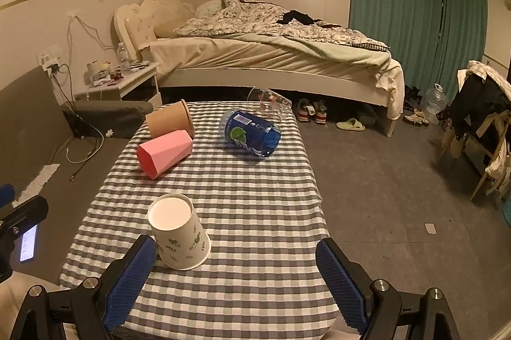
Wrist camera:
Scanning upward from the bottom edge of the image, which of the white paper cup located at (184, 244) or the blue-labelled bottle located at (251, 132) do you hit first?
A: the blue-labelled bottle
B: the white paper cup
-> B
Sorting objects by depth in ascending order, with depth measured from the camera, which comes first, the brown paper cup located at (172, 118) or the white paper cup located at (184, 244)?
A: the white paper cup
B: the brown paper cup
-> A
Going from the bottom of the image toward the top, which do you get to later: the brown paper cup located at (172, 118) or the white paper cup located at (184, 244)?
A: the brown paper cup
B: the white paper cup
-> A
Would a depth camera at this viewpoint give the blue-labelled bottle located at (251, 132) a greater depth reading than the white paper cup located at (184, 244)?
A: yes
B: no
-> A
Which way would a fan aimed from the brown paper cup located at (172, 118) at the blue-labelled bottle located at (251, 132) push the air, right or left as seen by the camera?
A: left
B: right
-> B
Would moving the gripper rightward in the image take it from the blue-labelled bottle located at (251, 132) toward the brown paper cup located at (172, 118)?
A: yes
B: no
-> B
